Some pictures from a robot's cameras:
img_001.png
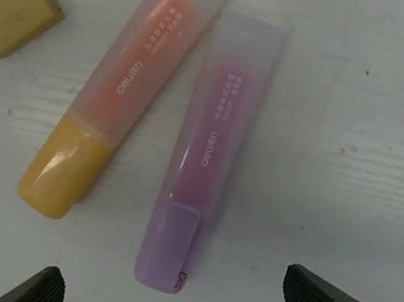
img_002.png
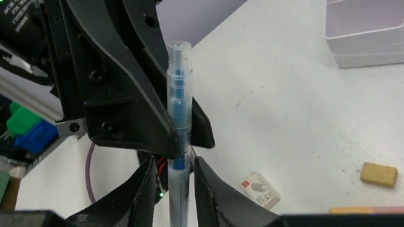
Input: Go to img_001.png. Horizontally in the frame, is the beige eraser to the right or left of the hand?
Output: left
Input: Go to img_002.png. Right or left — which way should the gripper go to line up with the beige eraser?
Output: right
